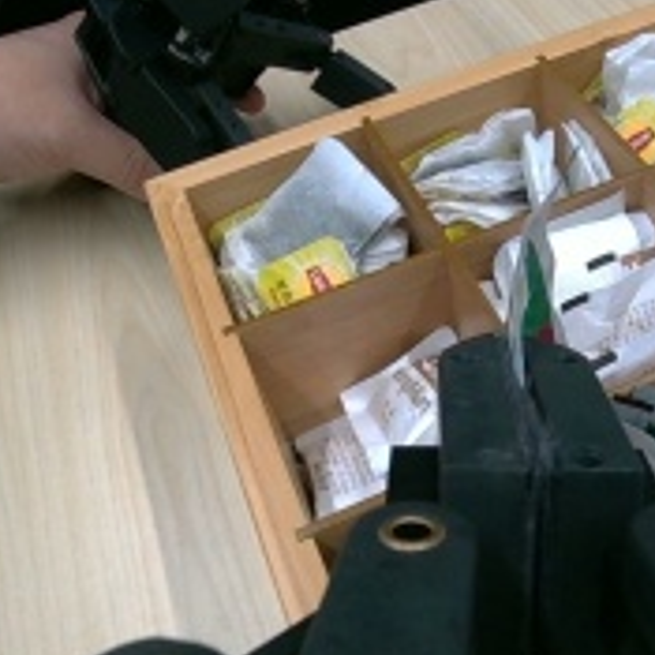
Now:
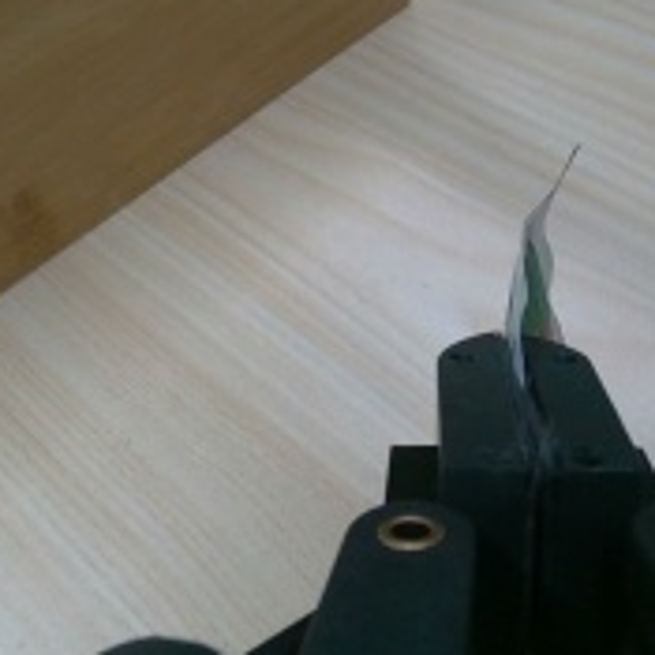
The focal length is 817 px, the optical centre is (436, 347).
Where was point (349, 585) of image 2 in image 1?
on the gripper
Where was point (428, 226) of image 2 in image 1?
out of view
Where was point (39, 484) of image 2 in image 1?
out of view
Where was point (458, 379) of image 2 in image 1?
on the gripper
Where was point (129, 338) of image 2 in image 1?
out of view
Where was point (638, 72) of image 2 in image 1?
out of view
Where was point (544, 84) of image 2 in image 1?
out of view
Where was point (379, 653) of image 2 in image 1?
on the gripper
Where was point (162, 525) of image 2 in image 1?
out of view
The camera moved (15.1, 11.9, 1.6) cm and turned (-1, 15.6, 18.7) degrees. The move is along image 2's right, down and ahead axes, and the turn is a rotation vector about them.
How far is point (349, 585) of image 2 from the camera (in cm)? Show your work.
In image 1: it moves with the camera, so can't triangulate
Depth by eye ≈ 6.5 cm
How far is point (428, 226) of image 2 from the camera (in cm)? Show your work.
In image 1: out of view, so can't triangulate
Depth by eye ≈ 22.3 cm
